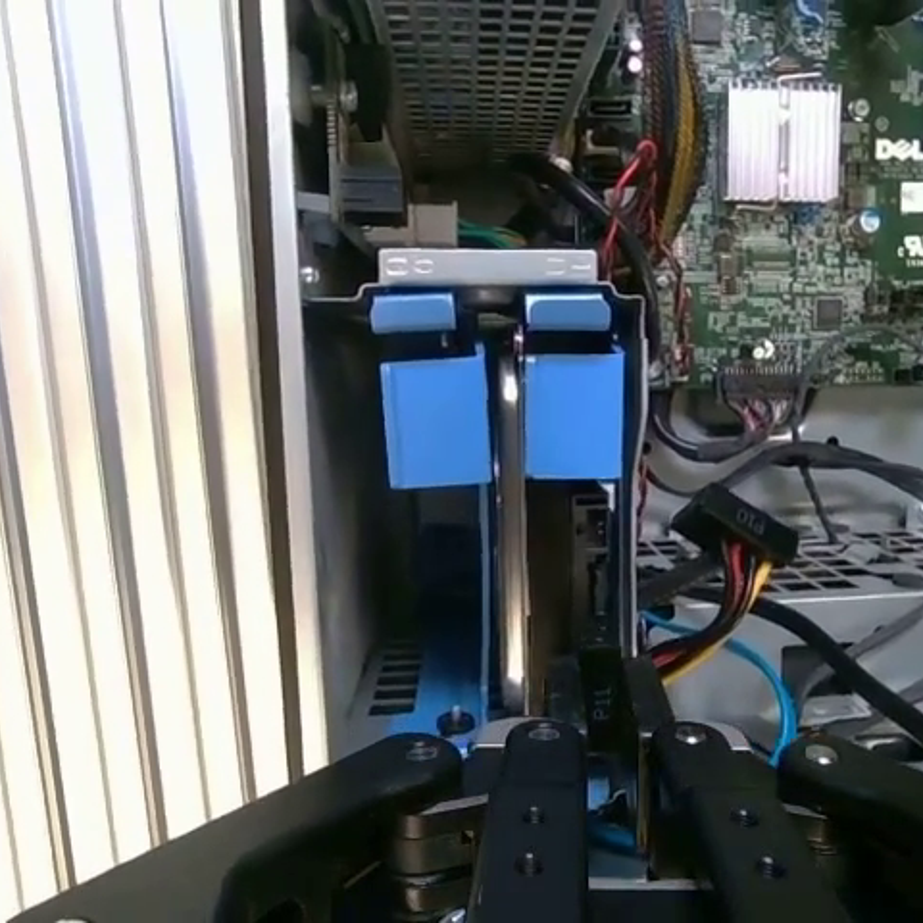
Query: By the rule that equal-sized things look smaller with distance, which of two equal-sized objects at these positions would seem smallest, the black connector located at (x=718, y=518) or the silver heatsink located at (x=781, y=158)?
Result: the silver heatsink
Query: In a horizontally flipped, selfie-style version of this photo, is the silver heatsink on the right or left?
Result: left
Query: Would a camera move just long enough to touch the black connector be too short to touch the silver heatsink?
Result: yes
